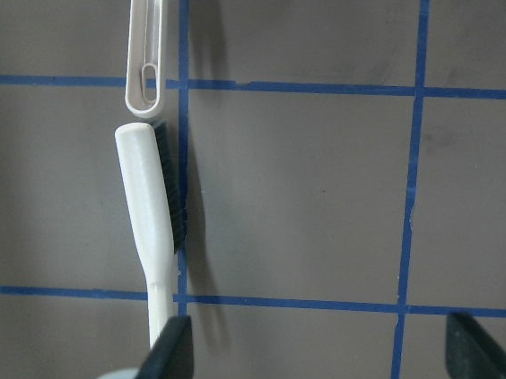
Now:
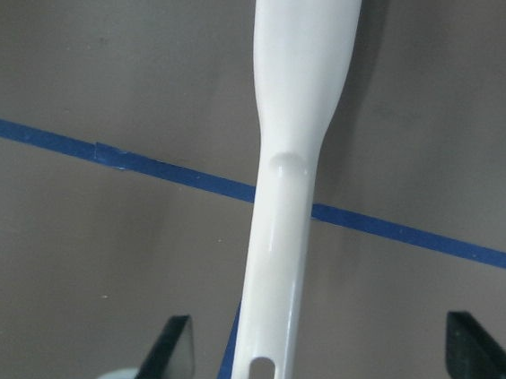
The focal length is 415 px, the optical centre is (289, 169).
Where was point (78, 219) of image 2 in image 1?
[89, 328]
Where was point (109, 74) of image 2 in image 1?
[91, 258]
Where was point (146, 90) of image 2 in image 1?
[108, 261]
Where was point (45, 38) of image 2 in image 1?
[62, 249]
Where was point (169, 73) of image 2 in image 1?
[116, 252]
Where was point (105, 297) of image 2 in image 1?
[109, 366]
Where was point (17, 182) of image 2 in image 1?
[59, 315]
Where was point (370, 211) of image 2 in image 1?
[224, 294]
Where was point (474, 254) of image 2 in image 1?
[284, 306]
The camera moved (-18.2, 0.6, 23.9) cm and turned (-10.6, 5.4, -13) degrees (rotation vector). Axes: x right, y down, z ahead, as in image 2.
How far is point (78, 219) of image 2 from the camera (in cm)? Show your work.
Same point in image 1: (89, 328)
Lens distortion: small
With the camera's turn undone = (89, 328) rotated by (10.6, -5.4, 13) degrees = (25, 199)
Parallax in x = 25 - 78 = -53 px
Pixels from centre = 25 - 289 = -264 px
Depth = (focal length * move right - pixels from centre * move ahead) / parallax = (415 * (-18.2) - (-264) * 23.9) / (-53) = (-7553 - (-6309.6)) / (-53) = -1243.4 / (-53) = 23.5 cm
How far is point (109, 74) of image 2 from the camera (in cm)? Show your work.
Same point in image 1: (91, 258)
Lens distortion: small
With the camera's turn undone = (91, 258) rotated by (10.6, -5.4, 13) degrees = (37, 130)
Parallax in x = 37 - 109 = -72 px
Pixels from centre = 37 - 289 = -252 px
Depth = (focal length * move right - pixels from centre * move ahead) / parallax = (415 * (-18.2) - (-252) * 23.9) / (-72) = (-7553 - (-6022.8)) / (-72) = -1530.2 / (-72) = 21.3 cm
